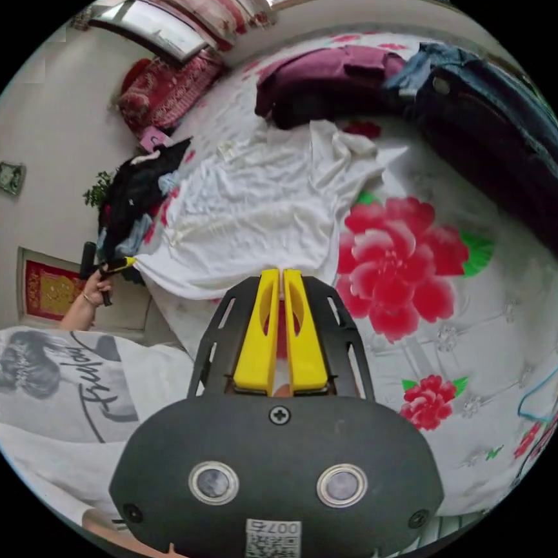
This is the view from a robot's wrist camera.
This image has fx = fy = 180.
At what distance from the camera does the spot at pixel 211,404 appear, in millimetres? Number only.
47
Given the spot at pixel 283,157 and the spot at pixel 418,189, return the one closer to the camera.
spot at pixel 418,189
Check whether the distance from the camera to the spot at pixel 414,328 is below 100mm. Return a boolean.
false
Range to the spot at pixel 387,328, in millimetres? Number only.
250
